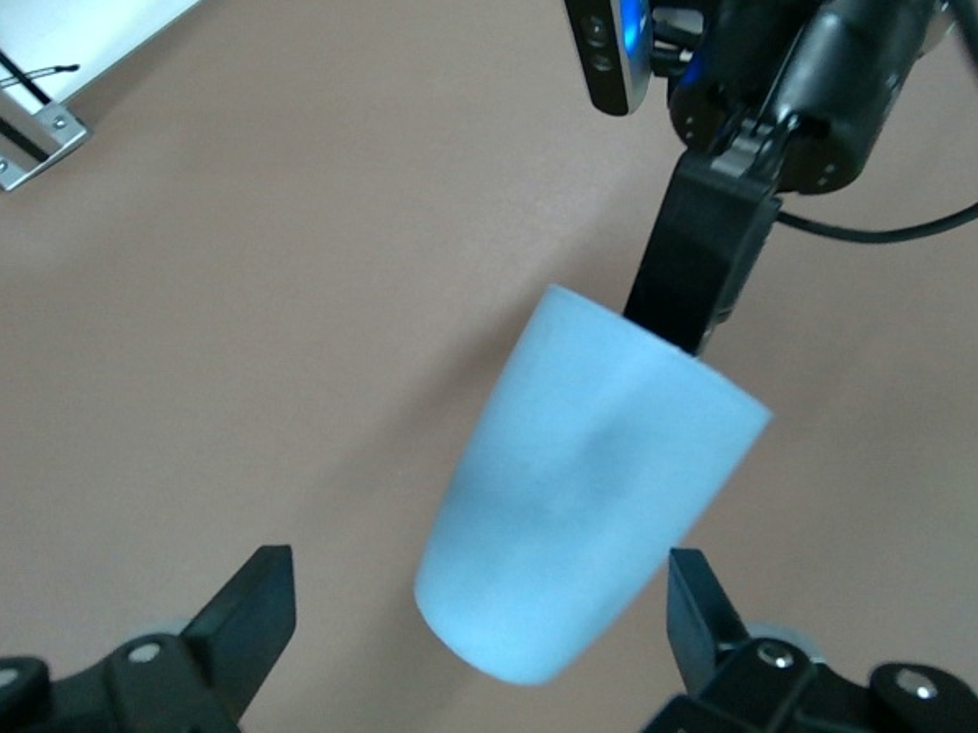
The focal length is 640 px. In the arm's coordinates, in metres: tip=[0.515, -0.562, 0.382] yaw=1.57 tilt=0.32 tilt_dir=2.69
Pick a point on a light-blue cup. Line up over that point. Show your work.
Light-blue cup: pixel (607, 438)
Going straight down, the gripper lands at: (476, 577)
Offset right in the image: about 0.032 m
Offset up in the image: about 0.037 m
Image right, in the arm's axes = (cos(yaw), sin(yaw)) = (cos(1.57), sin(1.57)) = (0.001, 1.000)
Image up, in the arm's axes = (-sin(yaw), cos(yaw)) = (-1.000, 0.001)
Move = offset right * image right + offset up * image up = 0.032 * (0.001, 1.000) + 0.037 * (-1.000, 0.001) = (-0.037, 0.032) m
Goal = tip + move = (0.515, -0.562) + (-0.037, 0.032) = (0.478, -0.530) m
Length of the move = sqrt((-0.037)^2 + 0.032^2) = 0.049 m
Lined up already (within 0.02 m)? 0.049 >= 0.02, so no
